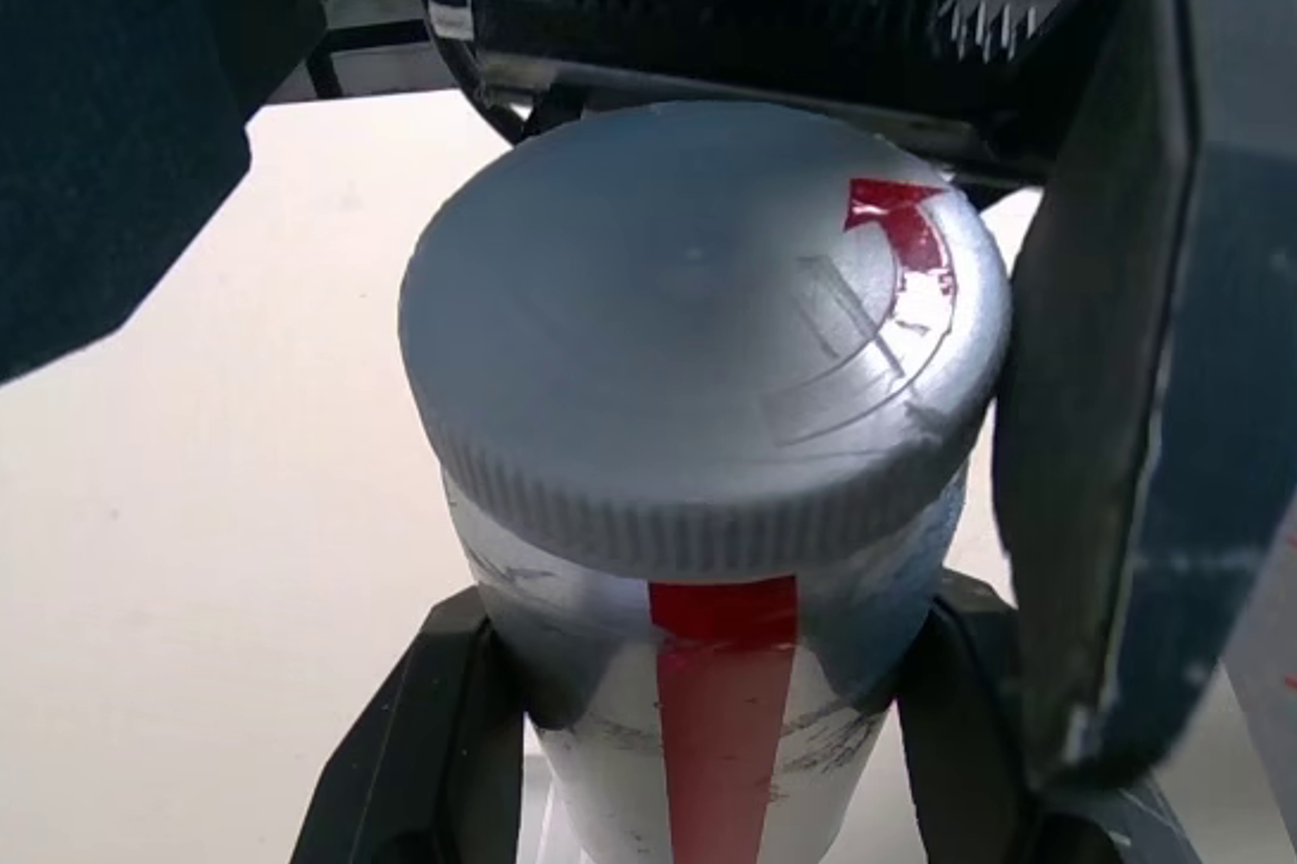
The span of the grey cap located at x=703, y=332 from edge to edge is 51 millimeters.
